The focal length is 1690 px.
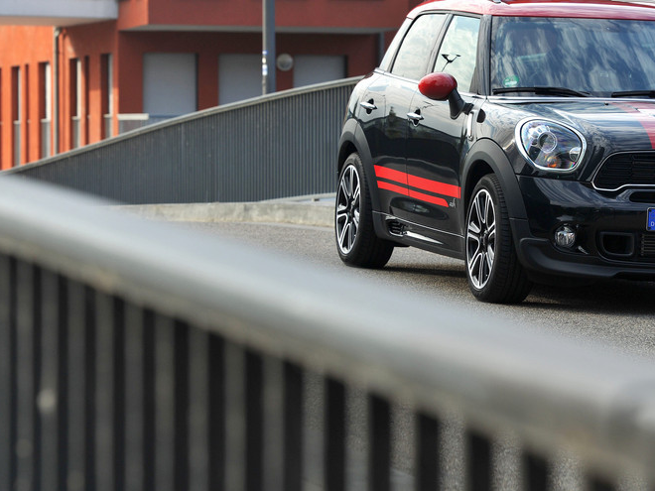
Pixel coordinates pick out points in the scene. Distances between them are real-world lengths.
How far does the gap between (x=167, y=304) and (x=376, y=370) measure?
445 mm

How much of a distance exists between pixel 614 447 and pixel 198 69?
113ft

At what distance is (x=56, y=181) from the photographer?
24.8 metres

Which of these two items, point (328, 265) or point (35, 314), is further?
point (328, 265)

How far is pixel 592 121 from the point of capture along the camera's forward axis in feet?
30.2

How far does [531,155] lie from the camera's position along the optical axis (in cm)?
918

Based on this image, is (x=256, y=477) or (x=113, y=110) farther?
(x=113, y=110)

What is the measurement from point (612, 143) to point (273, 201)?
29.9 ft

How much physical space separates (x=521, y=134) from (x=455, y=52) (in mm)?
1536

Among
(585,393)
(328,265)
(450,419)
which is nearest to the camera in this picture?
(585,393)

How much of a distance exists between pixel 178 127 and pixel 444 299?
43.3 feet

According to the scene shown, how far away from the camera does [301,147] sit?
20.3 metres

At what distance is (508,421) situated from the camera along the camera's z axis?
5.01 feet

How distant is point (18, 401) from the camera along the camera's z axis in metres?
2.55

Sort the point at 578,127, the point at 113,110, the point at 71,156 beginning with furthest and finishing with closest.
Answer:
the point at 113,110
the point at 71,156
the point at 578,127

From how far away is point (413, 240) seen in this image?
1076 cm

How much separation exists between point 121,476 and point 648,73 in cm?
844

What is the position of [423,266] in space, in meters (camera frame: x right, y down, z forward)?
(0.69, 0.15, 12.21)

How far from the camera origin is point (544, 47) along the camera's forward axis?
10.3 m

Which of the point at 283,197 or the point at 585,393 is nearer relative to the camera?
the point at 585,393

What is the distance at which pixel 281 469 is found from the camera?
78.6 inches

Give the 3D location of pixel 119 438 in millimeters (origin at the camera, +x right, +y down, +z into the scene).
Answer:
(-275, 256, 2262)

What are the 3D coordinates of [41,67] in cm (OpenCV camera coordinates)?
(-701, -435, 4175)
